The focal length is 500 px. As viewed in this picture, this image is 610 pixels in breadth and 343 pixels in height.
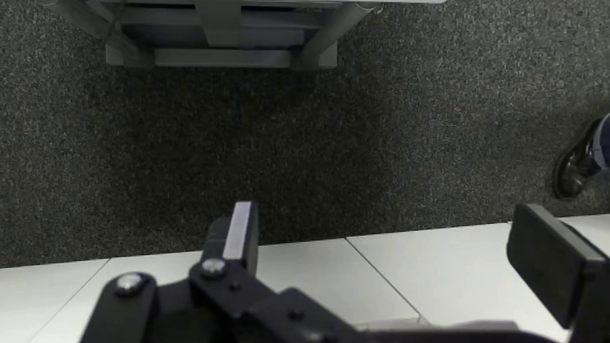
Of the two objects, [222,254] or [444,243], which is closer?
[222,254]

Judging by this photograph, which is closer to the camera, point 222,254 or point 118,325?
point 118,325

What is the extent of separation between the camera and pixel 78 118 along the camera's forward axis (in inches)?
44.33

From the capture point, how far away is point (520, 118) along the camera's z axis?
1.303 metres

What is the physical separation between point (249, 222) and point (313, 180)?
3.607 ft

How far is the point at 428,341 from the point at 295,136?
1129 millimetres

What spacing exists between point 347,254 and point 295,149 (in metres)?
0.283

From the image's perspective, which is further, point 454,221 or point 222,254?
point 454,221

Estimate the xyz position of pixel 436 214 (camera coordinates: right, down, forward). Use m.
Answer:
(0.344, 0.112, 1.302)

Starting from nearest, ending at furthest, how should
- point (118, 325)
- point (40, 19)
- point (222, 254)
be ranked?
point (118, 325), point (222, 254), point (40, 19)

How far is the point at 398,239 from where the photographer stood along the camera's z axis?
4.128 feet

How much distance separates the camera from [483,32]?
4.144 ft

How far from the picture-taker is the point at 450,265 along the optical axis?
108.4cm

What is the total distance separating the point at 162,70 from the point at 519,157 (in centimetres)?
93.4

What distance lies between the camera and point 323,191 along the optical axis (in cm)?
124.8

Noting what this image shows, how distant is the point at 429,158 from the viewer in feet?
4.191

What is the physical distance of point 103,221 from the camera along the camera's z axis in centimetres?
116.7

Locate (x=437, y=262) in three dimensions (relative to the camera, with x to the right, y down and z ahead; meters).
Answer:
(0.293, 0.201, 1.105)

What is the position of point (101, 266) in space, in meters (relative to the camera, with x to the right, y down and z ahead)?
(-0.469, 0.220, 1.141)

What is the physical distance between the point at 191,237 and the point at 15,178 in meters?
0.415

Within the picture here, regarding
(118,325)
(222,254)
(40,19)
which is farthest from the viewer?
(40,19)

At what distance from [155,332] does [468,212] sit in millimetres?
1296

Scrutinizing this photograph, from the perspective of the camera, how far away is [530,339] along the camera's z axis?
9.9cm
